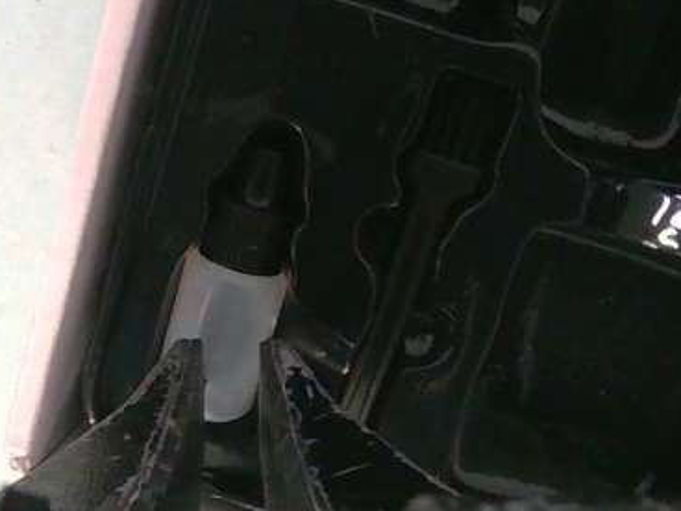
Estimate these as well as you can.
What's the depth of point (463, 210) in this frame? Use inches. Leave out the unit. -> 5.8
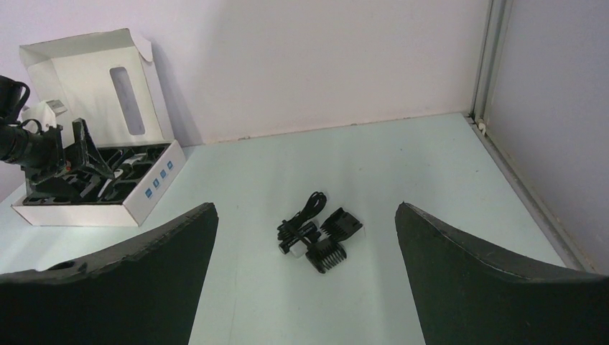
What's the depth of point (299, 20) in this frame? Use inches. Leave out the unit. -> 24.0
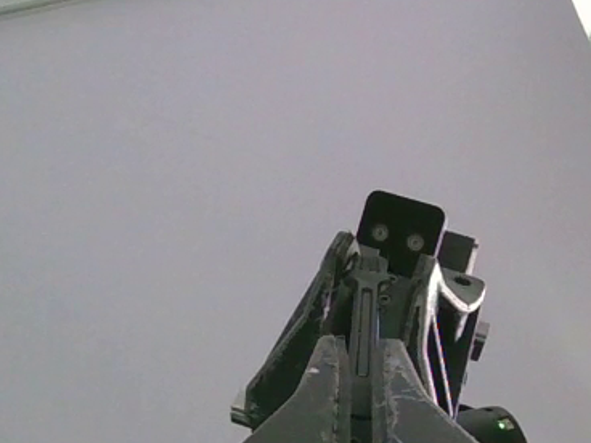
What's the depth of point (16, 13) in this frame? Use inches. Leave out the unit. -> 35.4
